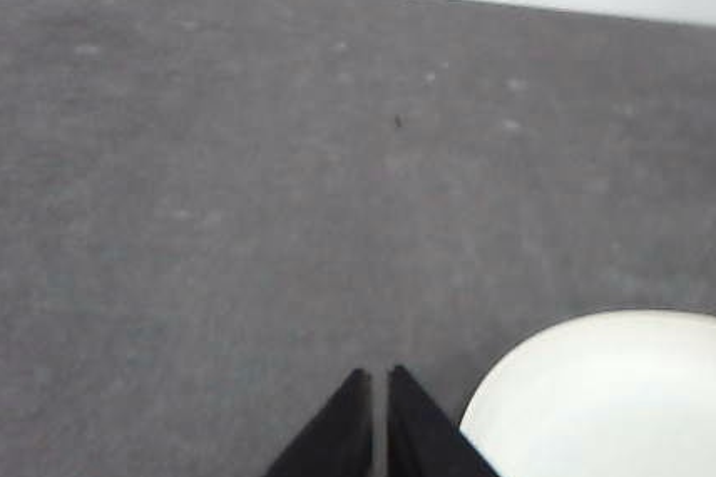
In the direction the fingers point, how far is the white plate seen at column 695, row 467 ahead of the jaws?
~0.119 metres.
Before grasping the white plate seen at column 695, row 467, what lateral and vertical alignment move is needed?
Right 0.112 metres; down 0.112 metres.
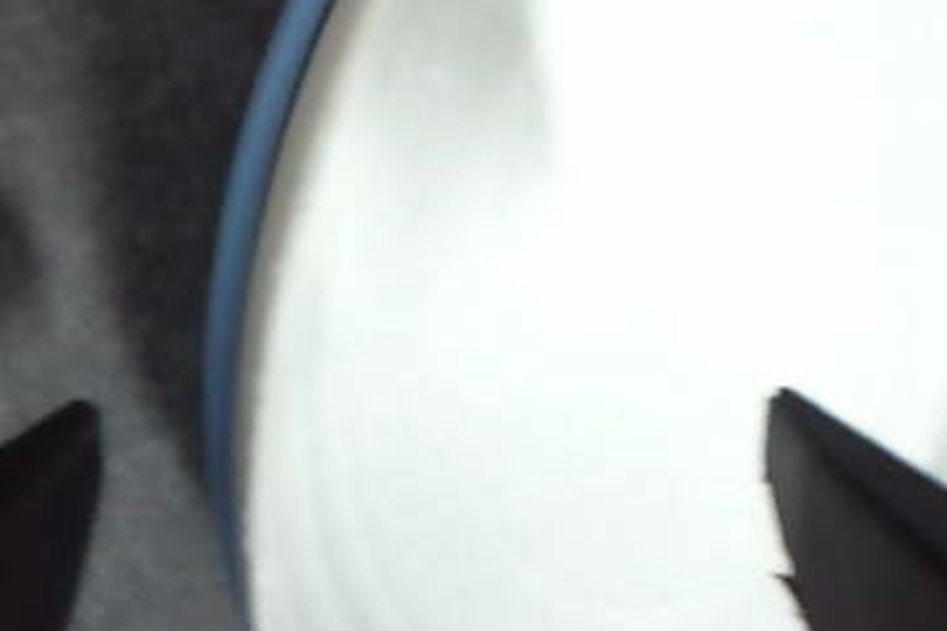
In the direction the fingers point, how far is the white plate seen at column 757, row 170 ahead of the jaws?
~0.068 metres.
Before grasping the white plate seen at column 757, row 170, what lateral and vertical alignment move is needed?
Right 0.049 metres; up 0.002 metres.
